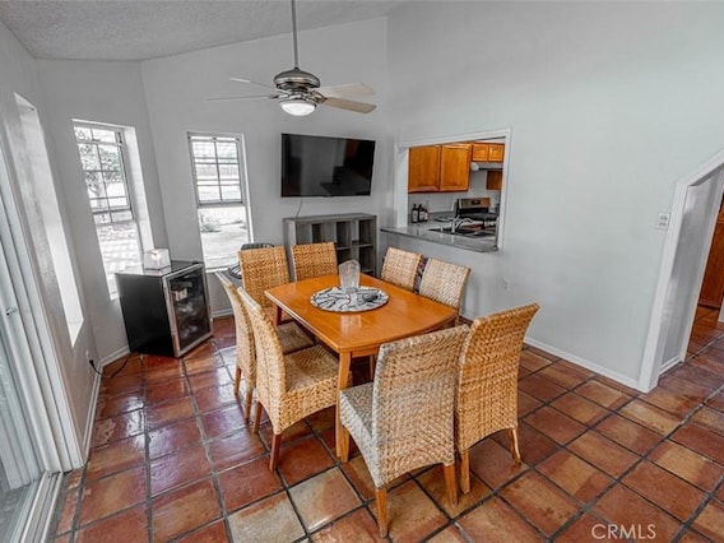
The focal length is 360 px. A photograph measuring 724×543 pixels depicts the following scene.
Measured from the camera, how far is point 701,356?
10.1ft

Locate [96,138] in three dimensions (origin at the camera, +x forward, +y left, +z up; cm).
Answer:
(309, 220, 111)

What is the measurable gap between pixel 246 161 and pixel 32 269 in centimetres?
246

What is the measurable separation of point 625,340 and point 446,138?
2.49m

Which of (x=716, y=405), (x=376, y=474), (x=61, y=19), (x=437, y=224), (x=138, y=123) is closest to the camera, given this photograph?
(x=376, y=474)

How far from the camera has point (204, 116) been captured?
365cm

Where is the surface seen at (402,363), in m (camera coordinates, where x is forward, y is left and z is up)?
(1.39, -0.16, -0.35)

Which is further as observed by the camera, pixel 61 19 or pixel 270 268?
pixel 270 268

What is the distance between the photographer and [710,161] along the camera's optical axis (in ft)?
6.90

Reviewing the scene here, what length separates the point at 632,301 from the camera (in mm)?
2605

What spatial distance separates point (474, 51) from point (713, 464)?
3.57 m

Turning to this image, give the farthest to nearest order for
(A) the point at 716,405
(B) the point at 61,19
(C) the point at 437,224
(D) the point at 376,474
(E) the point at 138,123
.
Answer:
1. (C) the point at 437,224
2. (E) the point at 138,123
3. (A) the point at 716,405
4. (B) the point at 61,19
5. (D) the point at 376,474

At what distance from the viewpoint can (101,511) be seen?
1790mm

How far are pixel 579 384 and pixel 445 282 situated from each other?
132cm

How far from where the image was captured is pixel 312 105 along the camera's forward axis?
7.21ft

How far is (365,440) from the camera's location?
165 cm

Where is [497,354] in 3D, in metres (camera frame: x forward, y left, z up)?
(1.67, -0.63, -0.39)

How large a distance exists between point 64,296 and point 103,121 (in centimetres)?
143

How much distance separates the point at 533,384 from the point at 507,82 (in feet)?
8.39

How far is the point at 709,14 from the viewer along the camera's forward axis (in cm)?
202

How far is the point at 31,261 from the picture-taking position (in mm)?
1819

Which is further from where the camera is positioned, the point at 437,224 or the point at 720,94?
the point at 437,224

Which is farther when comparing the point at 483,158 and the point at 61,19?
the point at 483,158
